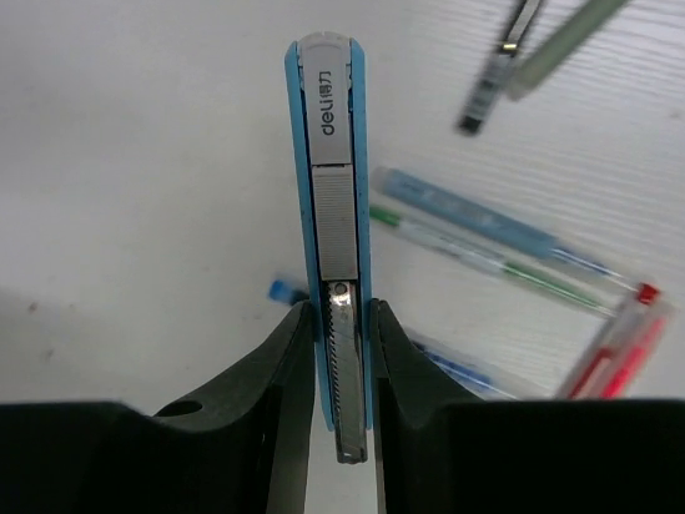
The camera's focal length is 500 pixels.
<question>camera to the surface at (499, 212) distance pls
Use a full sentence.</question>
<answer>Measured from the camera, the surface at (499, 212) is 211 millimetres away.</answer>
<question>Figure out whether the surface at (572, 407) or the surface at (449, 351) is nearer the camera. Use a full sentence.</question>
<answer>Of the surface at (449, 351) and the surface at (572, 407), the one in front from the camera's view is the surface at (572, 407).</answer>
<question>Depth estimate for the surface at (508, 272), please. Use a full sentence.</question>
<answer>The z-distance from the camera to the surface at (508, 272) is 213 millimetres.</answer>
